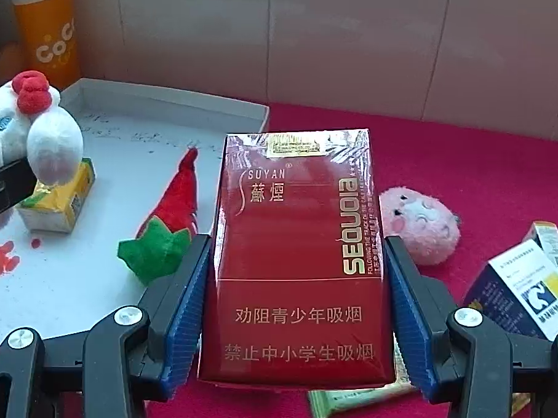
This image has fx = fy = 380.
For the red cloth near (546, 170) versus the yellow carton near (56, 205), the deeper object is the red cloth.
For the pink plush near (420, 224) versus the red cigarette pack near (296, 257), the deeper object is the pink plush.
The real width of the red cigarette pack near (296, 257) is roughly 1.9 in.
Between the pink plush near (420, 224) and the red cloth near (546, 170), the distance is 9.6 in.
